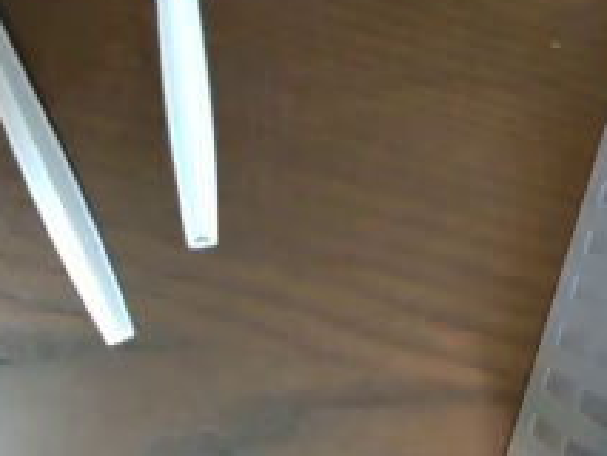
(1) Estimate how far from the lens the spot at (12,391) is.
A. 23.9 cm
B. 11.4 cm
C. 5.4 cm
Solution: A.
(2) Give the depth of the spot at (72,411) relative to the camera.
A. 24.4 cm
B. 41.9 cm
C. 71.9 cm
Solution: A.
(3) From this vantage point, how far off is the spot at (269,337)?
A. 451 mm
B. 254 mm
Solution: B.
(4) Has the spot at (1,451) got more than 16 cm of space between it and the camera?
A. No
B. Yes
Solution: B.
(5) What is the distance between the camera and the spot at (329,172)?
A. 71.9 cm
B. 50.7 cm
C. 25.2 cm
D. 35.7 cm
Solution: C.
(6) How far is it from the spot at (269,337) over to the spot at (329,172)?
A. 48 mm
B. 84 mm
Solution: A.
